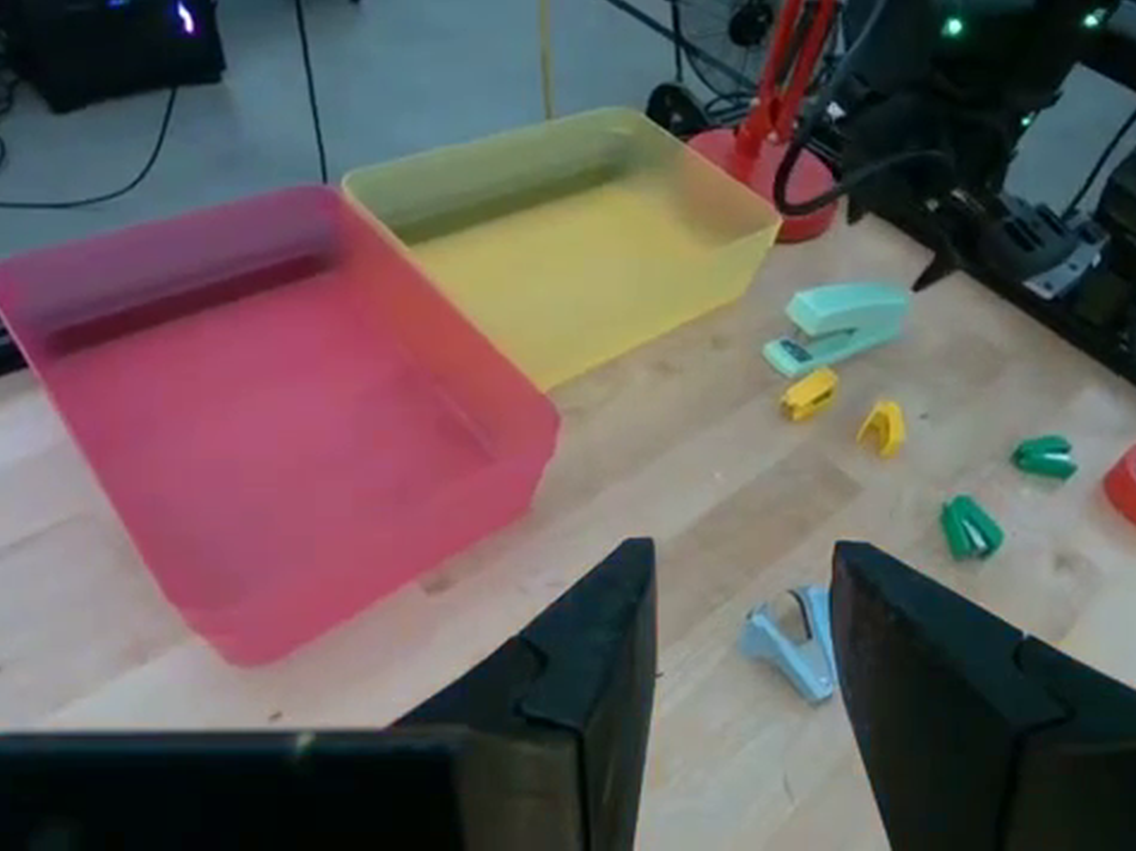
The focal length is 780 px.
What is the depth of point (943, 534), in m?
0.48
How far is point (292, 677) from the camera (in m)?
0.35
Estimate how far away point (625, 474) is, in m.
0.46
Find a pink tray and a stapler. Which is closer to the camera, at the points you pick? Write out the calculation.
Pink tray: pixel (312, 431), depth ≈ 43.9 cm
Stapler: pixel (843, 314), depth ≈ 53.3 cm
Compare the depths: 43.9 < 53.3
Closer: pink tray
